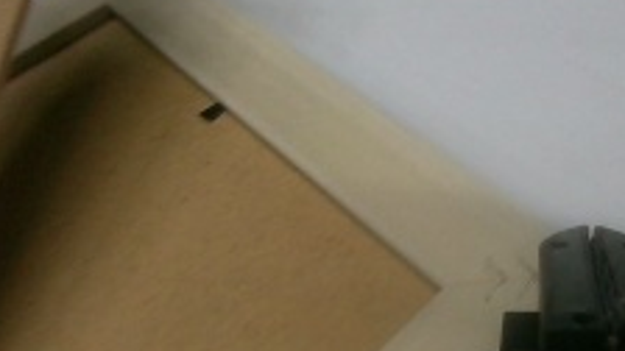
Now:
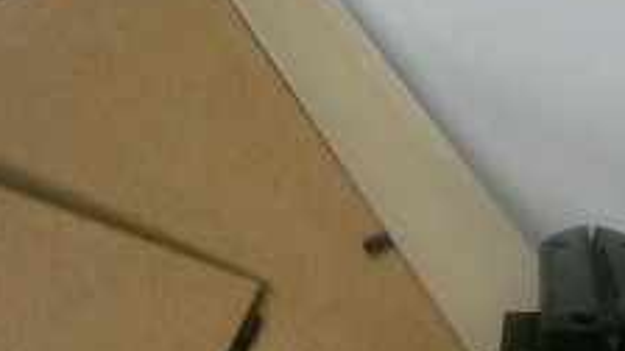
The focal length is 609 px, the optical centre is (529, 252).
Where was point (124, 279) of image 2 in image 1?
out of view
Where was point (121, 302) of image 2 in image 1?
out of view
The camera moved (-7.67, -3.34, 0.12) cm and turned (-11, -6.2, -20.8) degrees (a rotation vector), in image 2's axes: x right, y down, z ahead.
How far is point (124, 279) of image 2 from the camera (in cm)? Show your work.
Same point in image 1: out of view, so can't triangulate
Estimated depth ≈ 11.7 cm
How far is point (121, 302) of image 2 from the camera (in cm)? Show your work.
Same point in image 1: out of view, so can't triangulate
Estimated depth ≈ 11.5 cm
